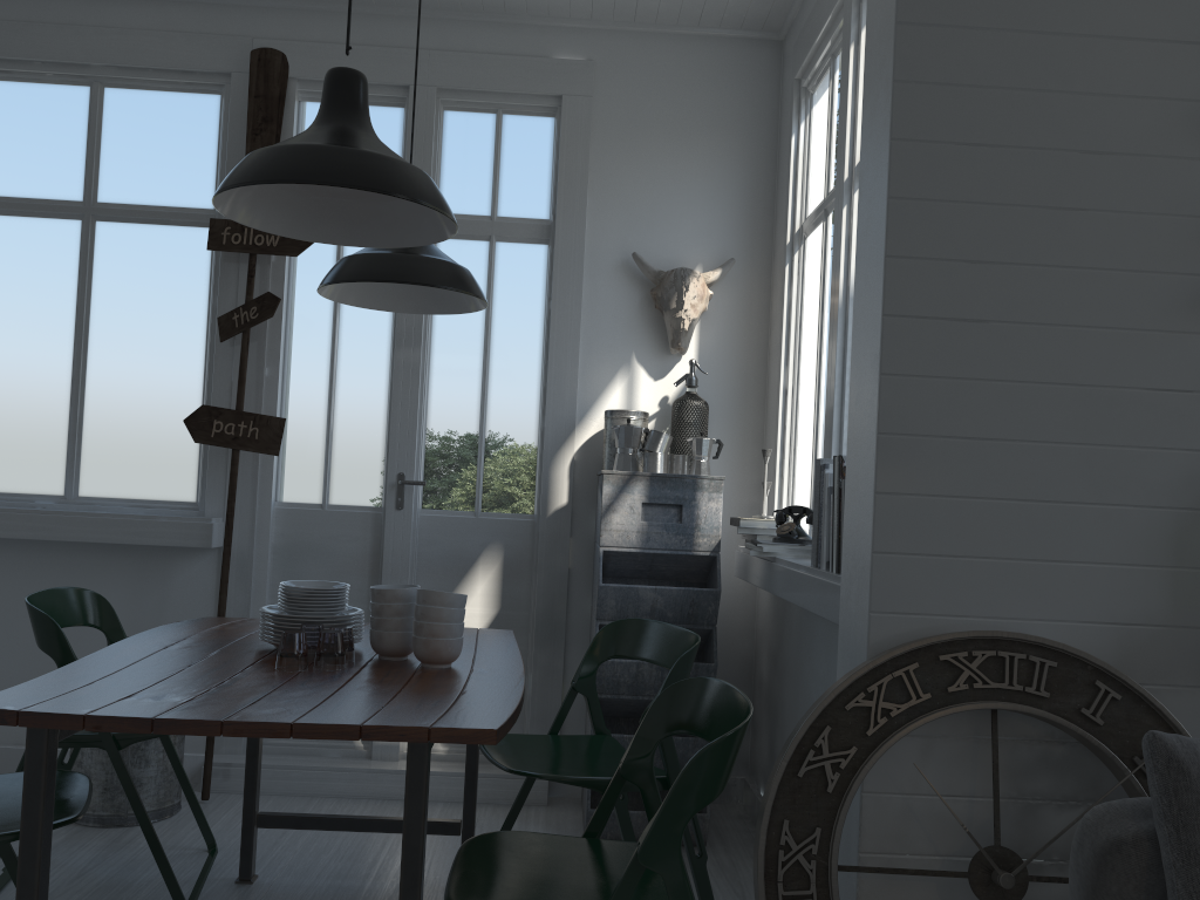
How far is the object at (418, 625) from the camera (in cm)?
294.5
